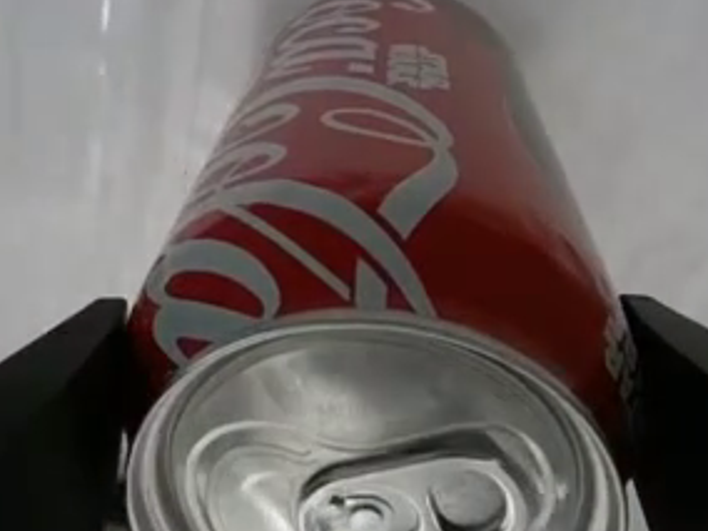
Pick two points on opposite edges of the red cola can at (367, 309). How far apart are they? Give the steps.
True span ≈ 5.4 cm
Edges: (133, 309), (617, 309)
Apparent span = 617 - 133 = 484 px
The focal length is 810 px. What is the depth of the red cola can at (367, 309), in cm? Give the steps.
Distance from the camera = focal length · true span / apparent span = 810 · 5.4 / 484 = 9.0 cm
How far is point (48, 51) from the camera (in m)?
0.195
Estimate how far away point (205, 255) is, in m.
0.090
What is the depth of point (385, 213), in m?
0.088
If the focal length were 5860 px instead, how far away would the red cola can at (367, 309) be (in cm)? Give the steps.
Distance from the camera = focal length · true span / apparent span = 5860 · 5.4 / 484 = 65.4 cm
